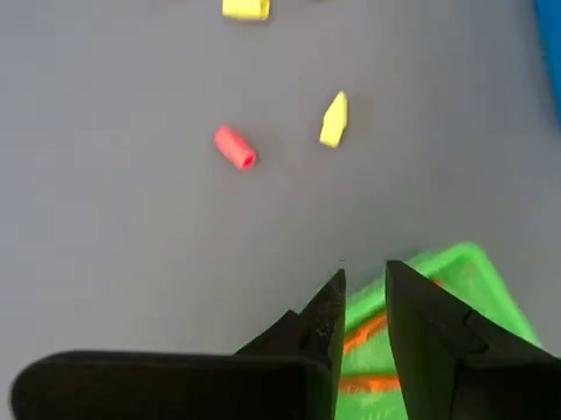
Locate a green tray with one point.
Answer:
(457,293)

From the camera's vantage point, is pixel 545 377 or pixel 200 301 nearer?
pixel 545 377

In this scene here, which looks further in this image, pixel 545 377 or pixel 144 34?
pixel 144 34

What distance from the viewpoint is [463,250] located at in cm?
14.0

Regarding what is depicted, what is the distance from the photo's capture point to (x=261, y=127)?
20.6 cm

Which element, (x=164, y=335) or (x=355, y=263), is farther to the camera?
(x=164, y=335)

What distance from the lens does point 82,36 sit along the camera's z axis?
21.6 centimetres

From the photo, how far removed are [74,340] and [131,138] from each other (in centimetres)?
13.1

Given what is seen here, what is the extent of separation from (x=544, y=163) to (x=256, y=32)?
0.166m

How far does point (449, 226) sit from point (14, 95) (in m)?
0.253

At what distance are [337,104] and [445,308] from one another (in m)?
0.138

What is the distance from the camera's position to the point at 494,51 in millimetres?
181

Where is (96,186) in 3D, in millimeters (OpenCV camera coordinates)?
(-104, -14, 227)

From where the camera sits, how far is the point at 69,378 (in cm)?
3.8

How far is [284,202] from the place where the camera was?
20.9 cm

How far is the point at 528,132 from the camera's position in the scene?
183 millimetres

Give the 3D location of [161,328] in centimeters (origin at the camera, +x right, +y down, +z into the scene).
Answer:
(-7.0, 7.1, 23.4)

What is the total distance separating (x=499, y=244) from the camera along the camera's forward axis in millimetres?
193
